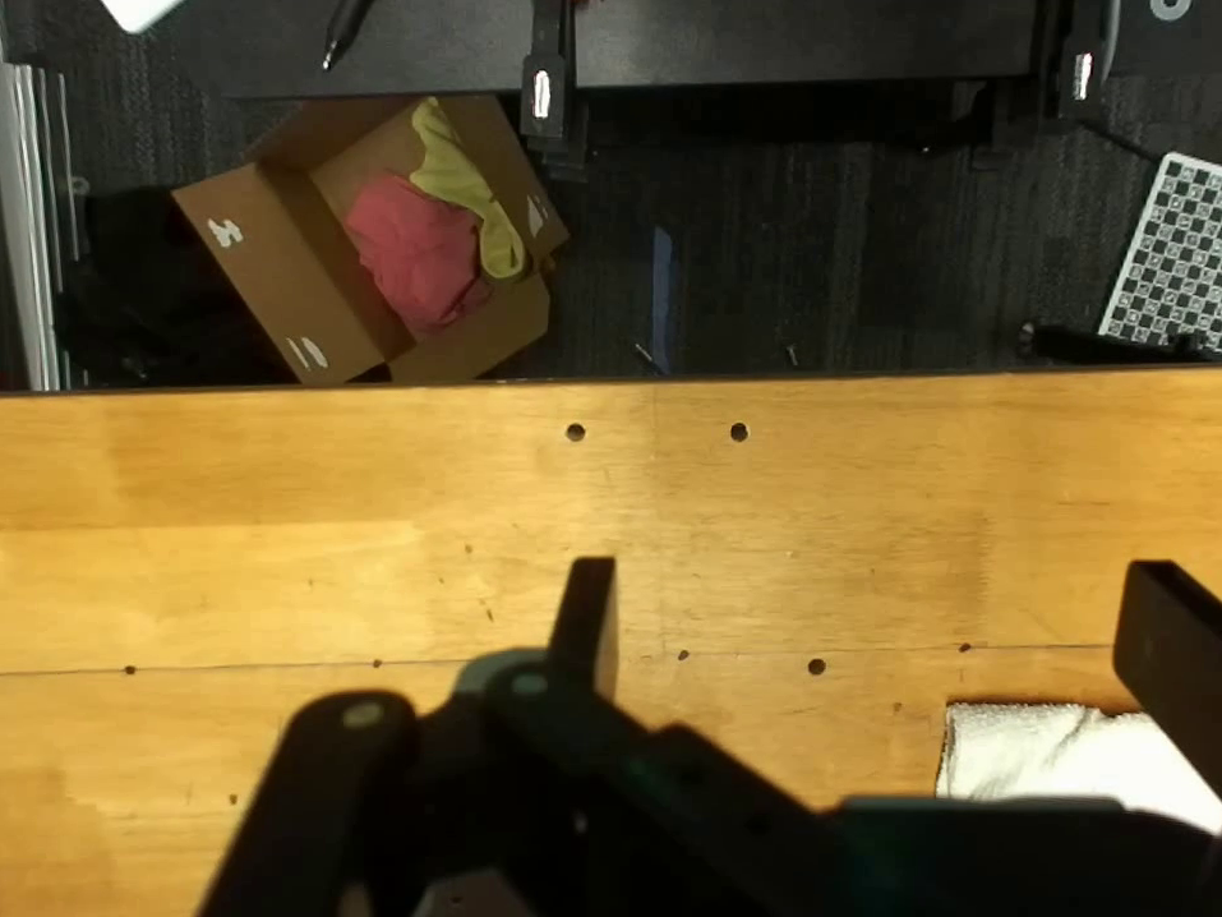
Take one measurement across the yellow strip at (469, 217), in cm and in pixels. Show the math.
Real size: about 21.4 cm
Edges: (410, 118), (507, 279)
Apparent size = sqrt((507 - 410)^2 + (279 - 118)^2) = 188 px
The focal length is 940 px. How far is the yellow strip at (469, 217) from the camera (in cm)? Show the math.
Depth = focal length * real size / apparent size = 940 * 21.4 / 188 = 107.0 cm
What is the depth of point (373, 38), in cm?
49.7
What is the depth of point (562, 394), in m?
0.456
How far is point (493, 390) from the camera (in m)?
0.455
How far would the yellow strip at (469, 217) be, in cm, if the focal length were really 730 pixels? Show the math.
Depth = focal length * real size / apparent size = 730 * 21.4 / 188 = 83.1 cm
